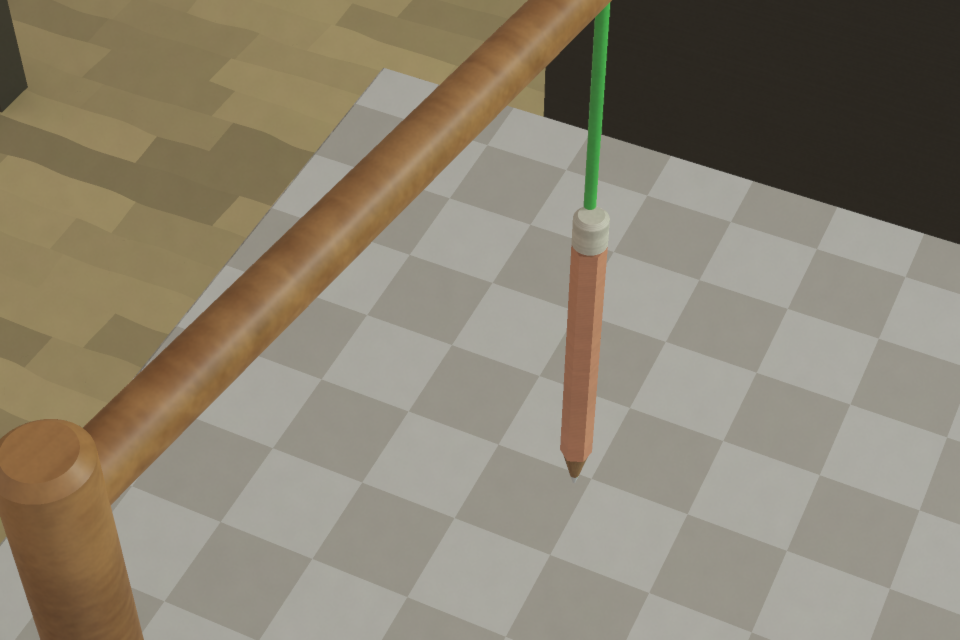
The pencil at pixel 583,335 has a depth from the camera of 40 cm.
Relative to the camera, the surface at 913,626 sits at a depth of 70 cm.
Measured from the camera, the surface at 724,509 is 74 cm away.
In this image, the depth of the surface at 228,210 is roughly 213 cm.
A string stretched from the surface at 228,210 to the pencil at pixel 583,335 would measure 177 cm.
The estimated distance from the surface at 926,314 to the surface at 575,246 is 48 cm.
The image puts the surface at 926,314 at a depth of 82 cm.
Between the surface at 31,19 and the surface at 913,626, the distance is 192 cm.
